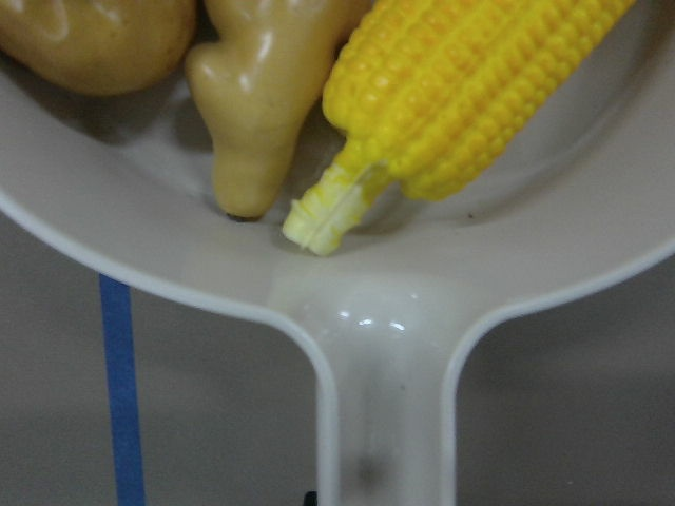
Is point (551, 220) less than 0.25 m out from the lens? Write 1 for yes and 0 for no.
1
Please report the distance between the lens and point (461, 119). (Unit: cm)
12.2 cm
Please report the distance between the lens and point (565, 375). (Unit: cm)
18.3 cm
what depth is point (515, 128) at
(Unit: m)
0.130 m
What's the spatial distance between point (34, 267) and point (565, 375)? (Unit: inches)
7.7 in
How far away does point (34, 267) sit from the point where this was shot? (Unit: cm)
17.0 cm
